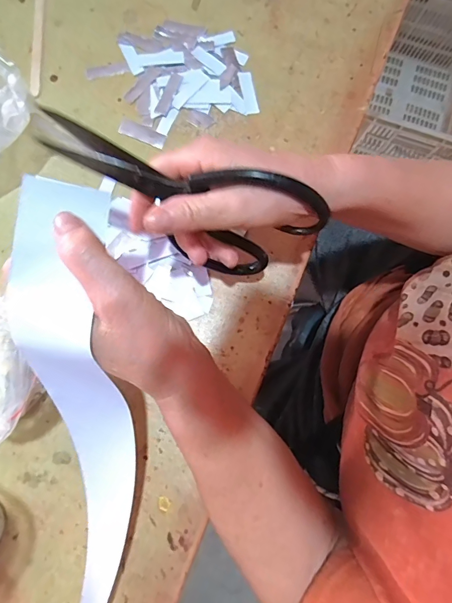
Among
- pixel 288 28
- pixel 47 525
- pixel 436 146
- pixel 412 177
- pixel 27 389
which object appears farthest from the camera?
pixel 436 146

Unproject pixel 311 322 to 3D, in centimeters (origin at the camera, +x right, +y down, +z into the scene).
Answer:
(13.4, 3.0, 61.8)

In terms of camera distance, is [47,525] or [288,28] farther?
[288,28]

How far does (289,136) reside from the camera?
369 mm

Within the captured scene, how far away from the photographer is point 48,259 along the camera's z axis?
20.8 centimetres

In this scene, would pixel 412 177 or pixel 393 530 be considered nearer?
pixel 393 530

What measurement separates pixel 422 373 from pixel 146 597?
0.878 feet

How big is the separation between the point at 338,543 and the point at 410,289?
0.710 feet

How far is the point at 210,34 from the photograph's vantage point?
0.38m

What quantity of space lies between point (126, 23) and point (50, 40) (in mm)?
80

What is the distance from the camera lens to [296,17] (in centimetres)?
38.9

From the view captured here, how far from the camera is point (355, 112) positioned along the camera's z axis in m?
0.37

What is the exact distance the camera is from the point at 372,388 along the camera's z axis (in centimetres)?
33.2

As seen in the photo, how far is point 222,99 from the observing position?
368 millimetres

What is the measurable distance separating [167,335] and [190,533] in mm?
193

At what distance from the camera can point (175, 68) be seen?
371 millimetres

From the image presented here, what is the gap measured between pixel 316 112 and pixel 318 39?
8.8 cm

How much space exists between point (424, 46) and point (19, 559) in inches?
61.98

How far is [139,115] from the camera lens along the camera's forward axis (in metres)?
0.36

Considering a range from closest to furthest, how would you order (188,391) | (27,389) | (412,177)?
(188,391) < (27,389) < (412,177)

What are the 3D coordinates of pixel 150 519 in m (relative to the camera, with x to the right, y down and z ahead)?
(-0.061, 0.172, 0.317)

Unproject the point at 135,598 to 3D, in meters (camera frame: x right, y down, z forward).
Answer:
(-0.070, 0.225, 0.308)
